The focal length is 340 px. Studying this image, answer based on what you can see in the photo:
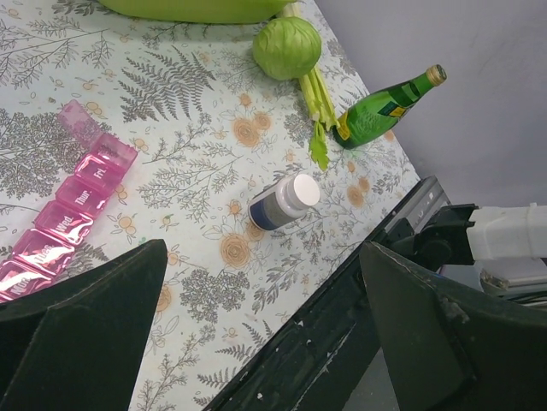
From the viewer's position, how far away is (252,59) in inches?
20.77

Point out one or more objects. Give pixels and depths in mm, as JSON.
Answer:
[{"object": "small white-capped bottle", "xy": [284, 202], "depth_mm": 378}, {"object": "pink pill organiser", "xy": [73, 204], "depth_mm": 294}]

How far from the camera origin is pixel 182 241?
1.202ft

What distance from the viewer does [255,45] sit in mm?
486

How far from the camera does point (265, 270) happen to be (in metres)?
0.42

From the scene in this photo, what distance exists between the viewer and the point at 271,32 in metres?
0.47

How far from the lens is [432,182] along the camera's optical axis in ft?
2.43

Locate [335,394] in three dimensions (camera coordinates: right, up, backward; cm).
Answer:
(8.6, -23.2, -41.6)

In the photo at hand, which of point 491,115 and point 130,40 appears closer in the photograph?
point 130,40

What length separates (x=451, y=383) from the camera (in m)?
0.08

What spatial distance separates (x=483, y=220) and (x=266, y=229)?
27.9 cm

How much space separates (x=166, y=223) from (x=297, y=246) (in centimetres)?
18.1

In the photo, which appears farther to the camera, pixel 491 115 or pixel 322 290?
pixel 491 115

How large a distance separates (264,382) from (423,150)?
0.60 metres

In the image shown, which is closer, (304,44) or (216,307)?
(216,307)

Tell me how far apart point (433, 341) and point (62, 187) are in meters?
0.31

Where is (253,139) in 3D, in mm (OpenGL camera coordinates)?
(-19, 98, -475)

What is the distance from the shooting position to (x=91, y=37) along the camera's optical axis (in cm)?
38.0
